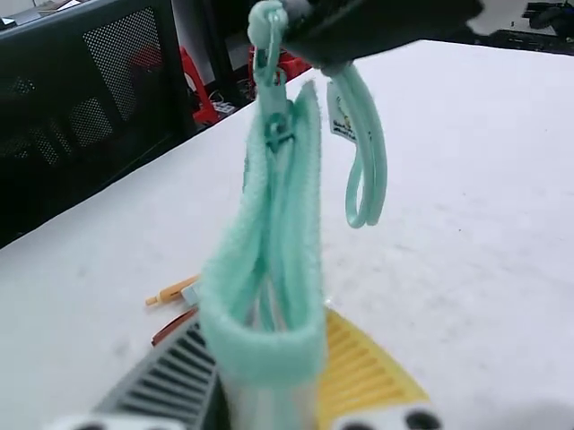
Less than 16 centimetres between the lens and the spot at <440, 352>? no
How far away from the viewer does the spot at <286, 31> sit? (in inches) I'd estimate 5.4 inches.
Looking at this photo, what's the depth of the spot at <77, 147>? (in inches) Close to 23.2 inches.
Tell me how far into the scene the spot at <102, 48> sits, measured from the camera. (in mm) About 521 millimetres.
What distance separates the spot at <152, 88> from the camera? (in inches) 24.7 inches.
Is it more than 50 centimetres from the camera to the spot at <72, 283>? no
